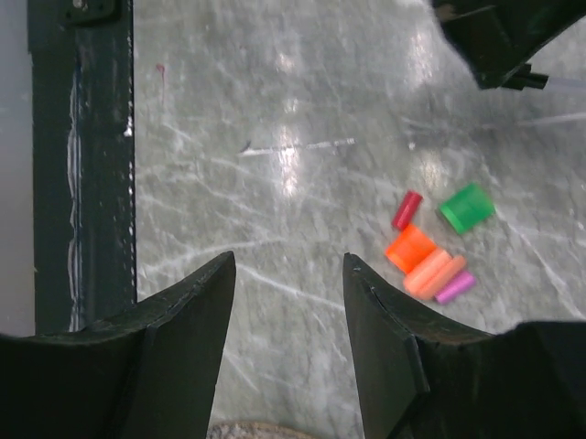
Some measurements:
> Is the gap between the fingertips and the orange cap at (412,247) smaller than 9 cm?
no
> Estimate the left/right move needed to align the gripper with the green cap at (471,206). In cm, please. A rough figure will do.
13 cm right
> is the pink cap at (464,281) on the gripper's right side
yes
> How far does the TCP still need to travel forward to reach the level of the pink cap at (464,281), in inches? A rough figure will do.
2 in
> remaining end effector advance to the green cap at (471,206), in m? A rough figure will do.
0.09 m
